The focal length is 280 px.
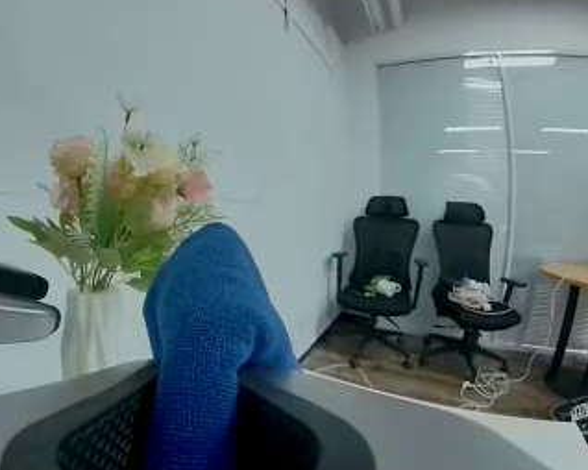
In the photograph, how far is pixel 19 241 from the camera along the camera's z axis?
36.0 cm

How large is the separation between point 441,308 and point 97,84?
2282 millimetres

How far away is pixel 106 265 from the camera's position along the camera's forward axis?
0.187 meters

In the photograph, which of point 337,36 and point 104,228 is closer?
point 104,228

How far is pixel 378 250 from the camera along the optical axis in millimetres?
2325

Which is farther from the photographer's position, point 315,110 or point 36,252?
point 315,110

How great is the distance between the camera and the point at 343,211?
2440mm

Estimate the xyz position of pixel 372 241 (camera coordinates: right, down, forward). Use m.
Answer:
(0.639, 0.054, 2.350)

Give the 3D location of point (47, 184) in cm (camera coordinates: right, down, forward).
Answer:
(-48.0, -10.0, 40.4)

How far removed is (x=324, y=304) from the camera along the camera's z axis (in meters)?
2.195

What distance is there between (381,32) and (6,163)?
9.774ft

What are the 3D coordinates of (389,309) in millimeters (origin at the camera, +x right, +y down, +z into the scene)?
(639, 488, 1885)

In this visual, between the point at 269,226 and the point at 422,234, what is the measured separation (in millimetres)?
1640

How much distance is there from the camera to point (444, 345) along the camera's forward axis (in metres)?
2.085

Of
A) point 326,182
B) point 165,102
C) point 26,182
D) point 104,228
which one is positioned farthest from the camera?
point 326,182

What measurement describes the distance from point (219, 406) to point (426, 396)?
196.7cm

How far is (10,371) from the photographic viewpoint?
31.7 cm

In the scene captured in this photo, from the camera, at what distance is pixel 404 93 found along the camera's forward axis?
234.8 cm

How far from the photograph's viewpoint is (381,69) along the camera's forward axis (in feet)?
7.799

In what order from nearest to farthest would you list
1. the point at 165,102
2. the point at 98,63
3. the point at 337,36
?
the point at 98,63
the point at 165,102
the point at 337,36

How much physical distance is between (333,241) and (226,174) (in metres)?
1.437

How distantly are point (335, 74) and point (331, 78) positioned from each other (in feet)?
0.503

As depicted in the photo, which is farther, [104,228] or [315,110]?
[315,110]
